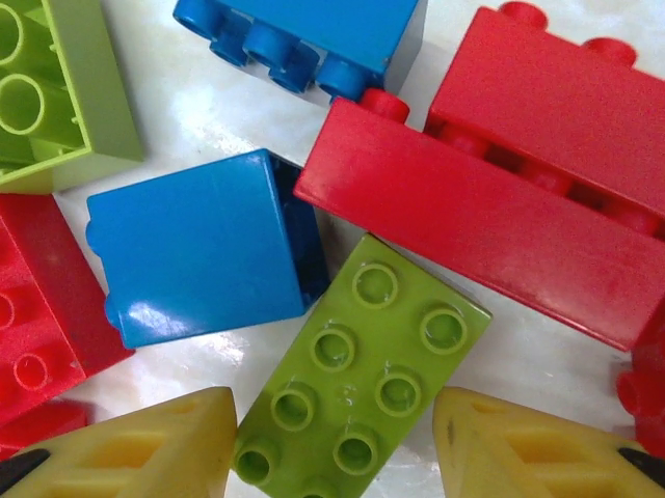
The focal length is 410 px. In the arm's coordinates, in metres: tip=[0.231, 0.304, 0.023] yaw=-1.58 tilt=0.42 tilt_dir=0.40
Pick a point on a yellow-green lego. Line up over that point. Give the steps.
Yellow-green lego: pixel (68, 132)
Spot straight below the gripper: (335, 407)
Error right in the picture ≈ -0.063 m
Error up in the picture ≈ 0.064 m
Picture right, in the arm's axes = (cos(yaw), sin(yaw)) = (cos(-1.58), sin(-1.58)) = (-0.009, -1.000)
Picture up, in the arm's axes = (-sin(yaw), cos(yaw)) = (1.000, -0.009)
Move = error right × picture right + error up × picture up = -0.063 × (-0.009, -1.000) + 0.064 × (1.000, -0.009) = (0.065, 0.062) m
Target = tip + move = (0.231, 0.304) + (0.065, 0.062) = (0.296, 0.366) m
Distance to move = √(0.065² + 0.062²) = 0.090 m
Lined up to begin with (within 0.02 m)? 0.090 ≥ 0.02, so no
